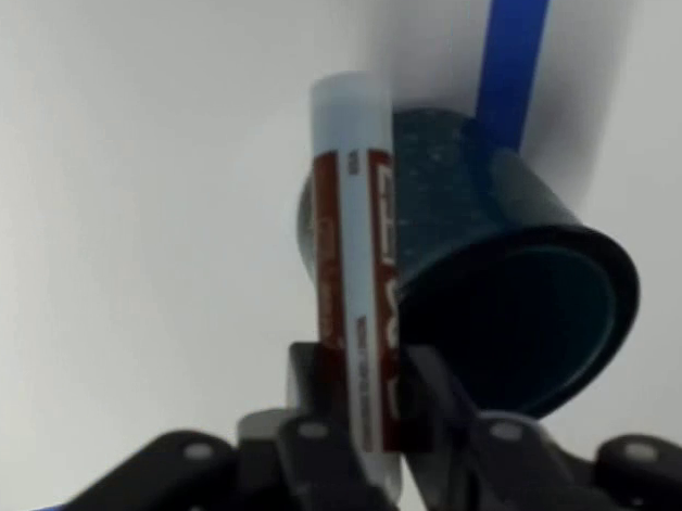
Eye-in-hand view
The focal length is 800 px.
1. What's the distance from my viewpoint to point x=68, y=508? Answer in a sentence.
It's roughly 10.0 centimetres from the lens.
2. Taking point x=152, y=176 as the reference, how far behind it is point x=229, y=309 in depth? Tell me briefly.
Around 5.5 centimetres deeper.
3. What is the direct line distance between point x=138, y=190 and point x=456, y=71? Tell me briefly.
About 13.4 centimetres, straight-line.
